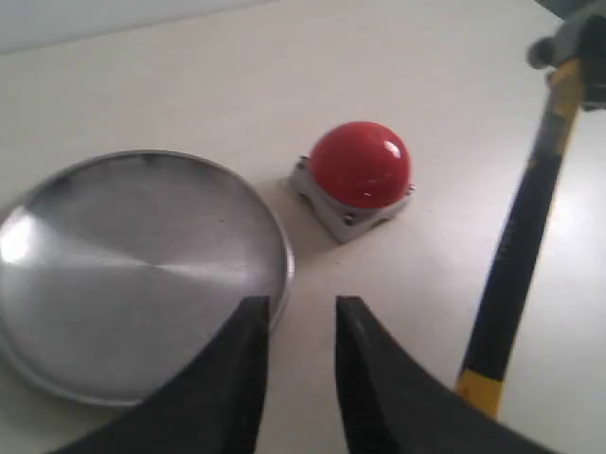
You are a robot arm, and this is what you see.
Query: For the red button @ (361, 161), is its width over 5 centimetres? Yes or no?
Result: Yes.
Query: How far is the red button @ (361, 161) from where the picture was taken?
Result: It's 371 millimetres away.
